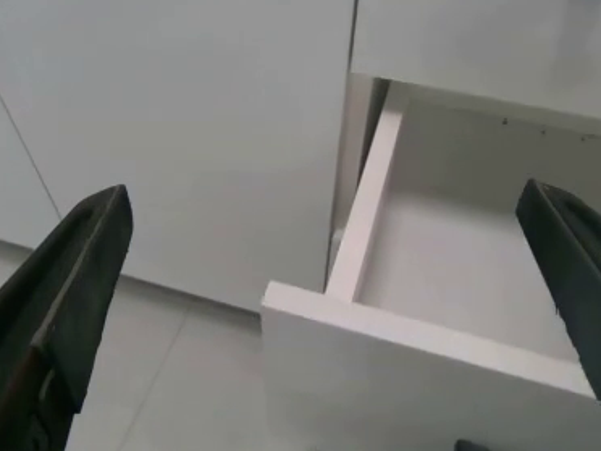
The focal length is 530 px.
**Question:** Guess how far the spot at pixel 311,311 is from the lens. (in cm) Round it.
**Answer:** about 28cm

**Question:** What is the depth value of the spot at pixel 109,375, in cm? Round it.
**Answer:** about 74cm

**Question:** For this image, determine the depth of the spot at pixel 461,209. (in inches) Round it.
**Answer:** about 22in

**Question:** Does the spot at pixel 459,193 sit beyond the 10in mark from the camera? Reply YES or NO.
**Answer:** YES

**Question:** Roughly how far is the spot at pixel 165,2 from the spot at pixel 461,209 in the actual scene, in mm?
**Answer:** about 349mm

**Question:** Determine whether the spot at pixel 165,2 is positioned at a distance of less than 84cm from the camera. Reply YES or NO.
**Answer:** YES

